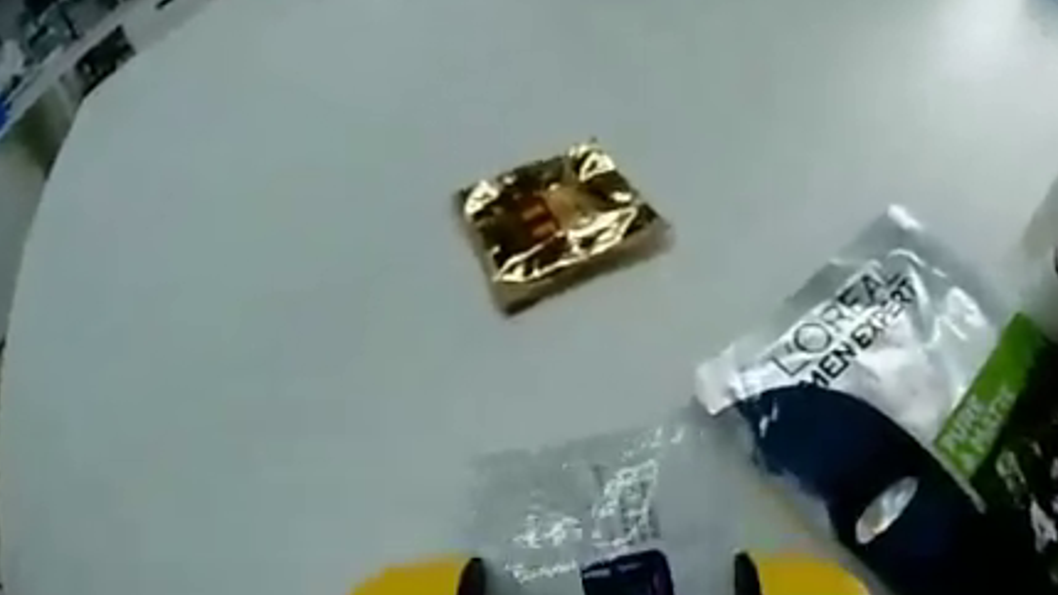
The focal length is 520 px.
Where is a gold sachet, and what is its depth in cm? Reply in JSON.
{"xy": [556, 220], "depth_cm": 18.4}
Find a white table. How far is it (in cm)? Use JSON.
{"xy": [247, 299], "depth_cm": 17.9}
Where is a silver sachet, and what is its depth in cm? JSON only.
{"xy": [588, 554], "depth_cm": 12.4}
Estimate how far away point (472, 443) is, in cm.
14.3
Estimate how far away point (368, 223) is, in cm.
19.3
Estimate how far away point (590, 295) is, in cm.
16.6
